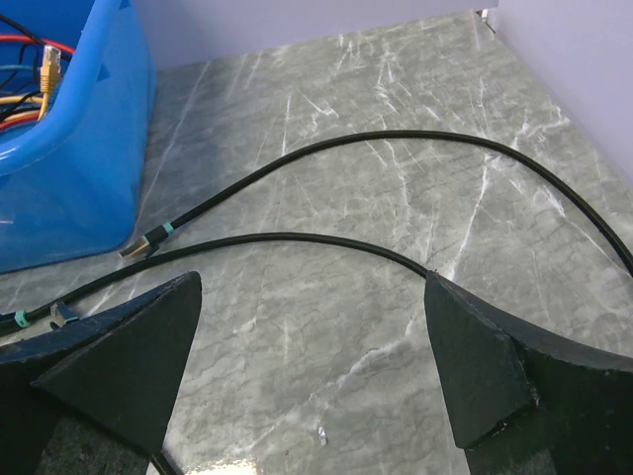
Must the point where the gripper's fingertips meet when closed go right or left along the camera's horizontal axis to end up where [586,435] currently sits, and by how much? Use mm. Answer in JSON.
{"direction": "right", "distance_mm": 45}

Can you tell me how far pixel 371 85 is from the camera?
0.403m

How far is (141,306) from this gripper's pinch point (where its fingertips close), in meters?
0.061

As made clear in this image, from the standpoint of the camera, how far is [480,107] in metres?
0.365

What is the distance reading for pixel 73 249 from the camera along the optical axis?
0.297 meters

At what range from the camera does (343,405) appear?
22.6 centimetres

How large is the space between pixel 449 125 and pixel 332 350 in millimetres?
233

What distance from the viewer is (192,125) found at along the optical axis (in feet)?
1.296

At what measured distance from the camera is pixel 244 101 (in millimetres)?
409

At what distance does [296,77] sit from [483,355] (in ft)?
1.289

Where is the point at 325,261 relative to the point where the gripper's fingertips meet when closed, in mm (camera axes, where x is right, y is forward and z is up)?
(7, 135, -1)

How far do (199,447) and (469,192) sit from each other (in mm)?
258

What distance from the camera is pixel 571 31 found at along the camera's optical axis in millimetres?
354

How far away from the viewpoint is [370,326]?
0.252 meters

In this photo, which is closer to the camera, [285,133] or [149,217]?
[149,217]

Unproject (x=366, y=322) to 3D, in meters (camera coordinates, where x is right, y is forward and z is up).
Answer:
(0.028, 0.254, -0.057)

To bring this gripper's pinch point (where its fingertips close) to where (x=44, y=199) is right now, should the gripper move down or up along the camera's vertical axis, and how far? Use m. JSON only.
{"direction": "up", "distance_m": 0.041}

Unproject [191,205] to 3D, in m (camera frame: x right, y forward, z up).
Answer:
(-0.113, 0.330, 0.026)

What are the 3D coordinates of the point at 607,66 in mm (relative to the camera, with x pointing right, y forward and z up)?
(235, 319, 140)

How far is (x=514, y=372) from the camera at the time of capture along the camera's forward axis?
78mm

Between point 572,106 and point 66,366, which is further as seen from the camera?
point 572,106

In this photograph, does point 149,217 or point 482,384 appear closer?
point 482,384

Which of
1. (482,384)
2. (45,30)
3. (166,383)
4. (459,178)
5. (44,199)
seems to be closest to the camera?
(482,384)

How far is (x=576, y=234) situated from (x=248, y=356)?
24.3 cm

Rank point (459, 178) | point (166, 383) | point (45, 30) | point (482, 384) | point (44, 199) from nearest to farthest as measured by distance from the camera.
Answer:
point (482, 384), point (166, 383), point (44, 199), point (459, 178), point (45, 30)

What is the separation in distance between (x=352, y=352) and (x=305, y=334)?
33mm

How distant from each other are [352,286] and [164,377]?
0.549 ft
